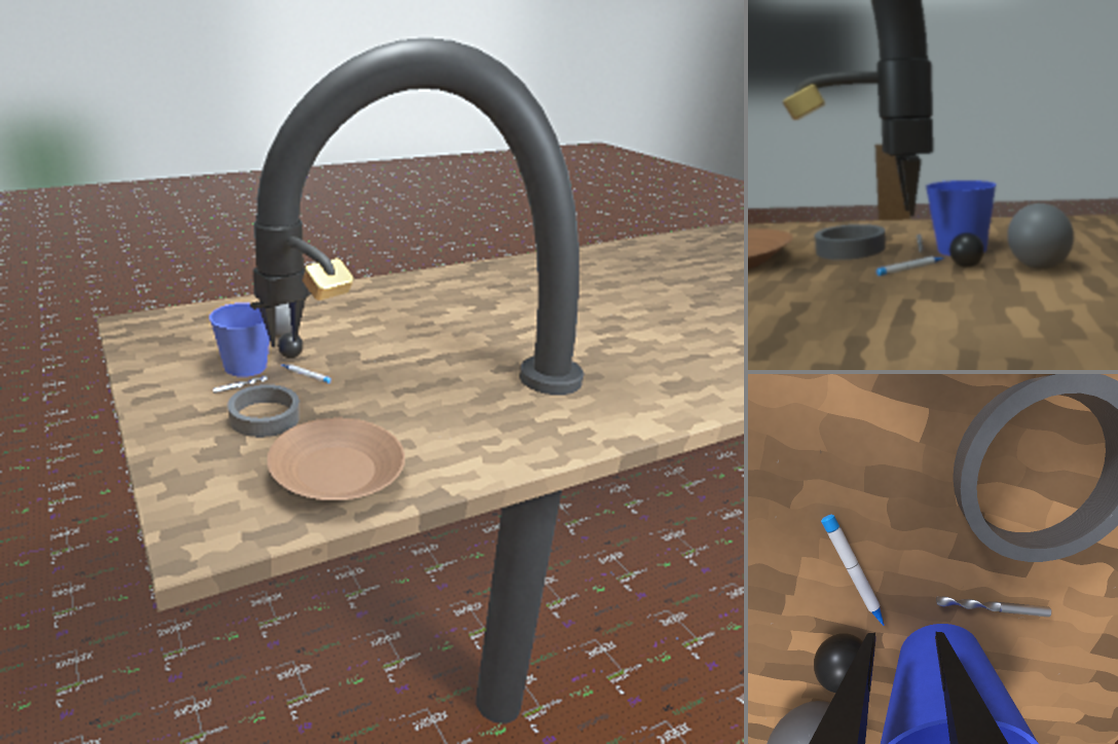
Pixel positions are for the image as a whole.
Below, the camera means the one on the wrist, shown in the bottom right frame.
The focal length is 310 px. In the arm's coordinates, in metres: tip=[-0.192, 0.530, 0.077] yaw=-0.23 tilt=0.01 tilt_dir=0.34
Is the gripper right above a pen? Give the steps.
Pen: at (852, 565)
Going straight down, the gripper lands at: (903, 576)
Gap right in the image ≈ -0.032 m
Gap up in the image ≈ 0.013 m
Image right, in the arm's axes = (cos(yaw), sin(yaw)) = (cos(-0.23), sin(-0.23)) = (0.974, -0.228)
Image up, in the arm's axes = (-sin(yaw), cos(yaw)) = (0.228, 0.974)
Move = gap right · image right + gap up · image up = -0.032 · (0.974, -0.228) + 0.013 · (0.228, 0.974) = (-0.028, 0.020) m
Goal = tip + move = (-0.192, 0.530) + (-0.028, 0.020) = (-0.220, 0.550) m
Distance to move = √((-0.028)² + 0.020²) = 0.034 m
Lined up (within 0.02 m)? 0.034 ≥ 0.02, so no
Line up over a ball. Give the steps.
Ball: at (835, 659)
Going straight down, the gripper lands at: (903, 576)
Gap right in the image ≈ -0.045 m
Gap up in the image ≈ -0.041 m
Image right, in the arm's axes = (cos(yaw), sin(yaw)) = (cos(-0.23), sin(-0.23)) = (0.974, -0.228)
Image up, in the arm's axes = (-sin(yaw), cos(yaw)) = (0.228, 0.974)
Move = gap right · image right + gap up · image up = -0.045 · (0.974, -0.228) + (-0.041) · (0.228, 0.974) = (-0.053, -0.030) m
Goal = tip + move = (-0.192, 0.530) + (-0.053, -0.030) = (-0.245, 0.500) m
Distance to move = √((-0.053)² + (-0.030)²) = 0.061 m
Lined up already (within 0.02 m)? 0.061 ≥ 0.02, so no
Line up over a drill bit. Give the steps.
Drill bit: at (997, 606)
Going straight down, the gripper lands at: (903, 576)
Gap right in the image ≈ 0.064 m
Gap up in the image ≈ -0.023 m
Image right, in the arm's axes = (cos(yaw), sin(yaw)) = (cos(-0.23), sin(-0.23)) = (0.974, -0.228)
Image up, in the arm's axes = (-sin(yaw), cos(yaw)) = (0.228, 0.974)
Move = gap right · image right + gap up · image up = 0.064 · (0.974, -0.228) + (-0.023) · (0.228, 0.974) = (0.057, -0.037) m
Goal = tip + move = (-0.192, 0.530) + (0.057, -0.037) = (-0.135, 0.493) m
Distance to move = √(0.057² + (-0.037)²) = 0.068 m
Lined up already (within 0.02 m)? 0.068 ≥ 0.02, so no
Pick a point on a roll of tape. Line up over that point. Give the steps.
Roll of tape: at (1111, 485)
Going straight down, the gripper lands at: (903, 576)
Gap right in the image ≈ 0.113 m
Gap up in the image ≈ 0.060 m
Image right, in the arm's axes = (cos(yaw), sin(yaw)) = (cos(-0.23), sin(-0.23)) = (0.974, -0.228)
Image up, in the arm's axes = (-sin(yaw), cos(yaw)) = (0.228, 0.974)
Move = gap right · image right + gap up · image up = 0.113 · (0.974, -0.228) + 0.060 · (0.228, 0.974) = (0.124, 0.033) m
Goal = tip + move = (-0.192, 0.530) + (0.124, 0.033) = (-0.068, 0.563) m
Distance to move = √(0.124² + 0.033²) = 0.128 m
Lined up already (within 0.02 m)? 0.128 ≥ 0.02, so no
